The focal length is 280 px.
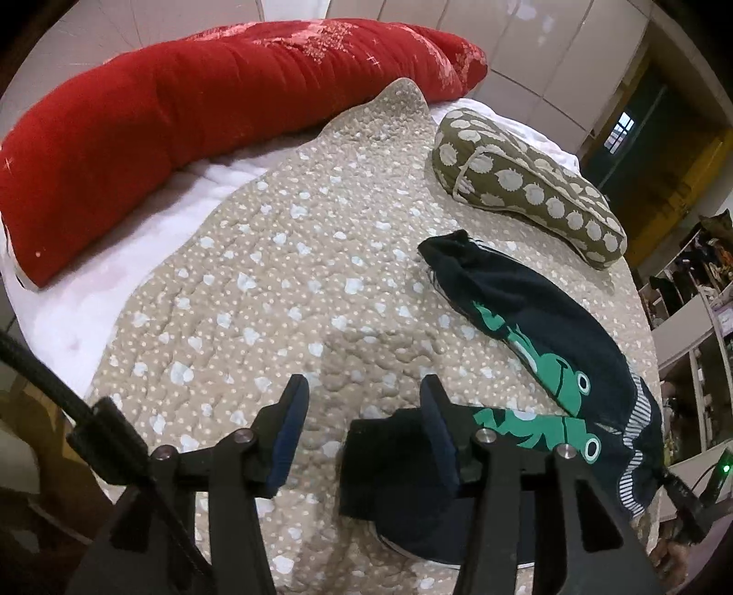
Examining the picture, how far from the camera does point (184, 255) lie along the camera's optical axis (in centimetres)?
21.1

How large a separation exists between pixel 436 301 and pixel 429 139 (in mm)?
411

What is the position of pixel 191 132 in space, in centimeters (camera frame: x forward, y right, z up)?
(22.1, -19.0, 19.2)

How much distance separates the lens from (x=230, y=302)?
0.686ft

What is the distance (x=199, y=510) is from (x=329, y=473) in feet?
0.311

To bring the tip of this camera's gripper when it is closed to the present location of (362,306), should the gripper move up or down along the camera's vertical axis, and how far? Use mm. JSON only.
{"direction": "up", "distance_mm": 36}

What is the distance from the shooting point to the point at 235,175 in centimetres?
28.8

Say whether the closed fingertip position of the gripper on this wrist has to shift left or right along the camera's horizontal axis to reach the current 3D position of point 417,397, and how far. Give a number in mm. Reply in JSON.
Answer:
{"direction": "right", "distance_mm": 41}

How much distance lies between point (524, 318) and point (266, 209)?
296mm

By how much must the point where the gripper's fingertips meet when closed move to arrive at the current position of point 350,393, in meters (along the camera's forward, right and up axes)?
(0.068, -0.010, -0.028)

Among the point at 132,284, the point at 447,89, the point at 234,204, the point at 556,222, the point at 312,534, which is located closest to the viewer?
the point at 312,534

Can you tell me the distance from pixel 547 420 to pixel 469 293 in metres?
0.146

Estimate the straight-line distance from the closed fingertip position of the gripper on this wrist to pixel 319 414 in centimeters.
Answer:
7.4

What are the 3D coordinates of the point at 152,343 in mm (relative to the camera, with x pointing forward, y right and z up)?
(162, -154, -26)

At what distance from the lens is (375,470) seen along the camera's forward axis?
16.4 centimetres

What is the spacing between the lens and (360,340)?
22.3cm

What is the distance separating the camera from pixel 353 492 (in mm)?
156

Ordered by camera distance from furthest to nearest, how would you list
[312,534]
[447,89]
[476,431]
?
1. [447,89]
2. [312,534]
3. [476,431]

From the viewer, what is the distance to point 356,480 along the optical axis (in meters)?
0.160

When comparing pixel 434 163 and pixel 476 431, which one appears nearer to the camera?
pixel 476 431

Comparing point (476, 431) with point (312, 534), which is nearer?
point (476, 431)

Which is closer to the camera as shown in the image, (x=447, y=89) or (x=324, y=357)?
(x=324, y=357)

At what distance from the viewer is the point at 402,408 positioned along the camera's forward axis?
0.196m

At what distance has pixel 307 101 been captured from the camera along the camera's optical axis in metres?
0.314

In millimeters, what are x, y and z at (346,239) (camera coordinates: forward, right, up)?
(273, -18, 67)

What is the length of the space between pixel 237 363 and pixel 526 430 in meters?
0.242

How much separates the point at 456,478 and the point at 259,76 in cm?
39.1
